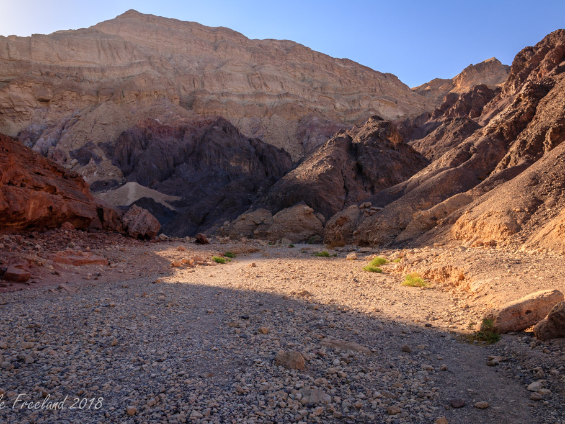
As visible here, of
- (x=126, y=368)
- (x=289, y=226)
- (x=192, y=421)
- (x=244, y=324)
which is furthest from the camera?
(x=289, y=226)

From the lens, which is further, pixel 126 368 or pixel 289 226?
pixel 289 226

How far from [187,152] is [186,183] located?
10.1 m

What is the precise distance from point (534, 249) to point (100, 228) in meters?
14.7

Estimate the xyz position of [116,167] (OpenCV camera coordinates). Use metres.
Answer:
(-24.69, -6.66, 55.08)

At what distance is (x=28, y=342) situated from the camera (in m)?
4.30

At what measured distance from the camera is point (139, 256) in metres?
12.3

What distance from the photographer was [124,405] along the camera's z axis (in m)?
3.26

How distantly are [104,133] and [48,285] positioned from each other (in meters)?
61.6

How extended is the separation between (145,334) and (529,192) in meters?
11.7

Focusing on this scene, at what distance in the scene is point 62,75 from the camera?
70.9 m

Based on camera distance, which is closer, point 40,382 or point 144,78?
point 40,382

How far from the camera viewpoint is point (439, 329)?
5511 mm

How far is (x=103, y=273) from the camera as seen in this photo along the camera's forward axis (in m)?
9.30

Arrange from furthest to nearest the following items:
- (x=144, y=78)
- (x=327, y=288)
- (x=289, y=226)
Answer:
(x=144, y=78) > (x=289, y=226) > (x=327, y=288)

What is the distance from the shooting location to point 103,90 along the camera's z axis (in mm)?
69335

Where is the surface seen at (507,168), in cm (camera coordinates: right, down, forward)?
(932, -180, 1578)

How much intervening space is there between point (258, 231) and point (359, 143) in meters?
13.7

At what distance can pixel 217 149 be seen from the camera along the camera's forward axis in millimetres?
56871

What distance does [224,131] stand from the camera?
60915 mm

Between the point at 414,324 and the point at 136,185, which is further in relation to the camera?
the point at 136,185

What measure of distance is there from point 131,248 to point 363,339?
10906mm

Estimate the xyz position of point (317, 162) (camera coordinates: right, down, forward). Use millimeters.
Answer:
(2852, -4104, 31013)
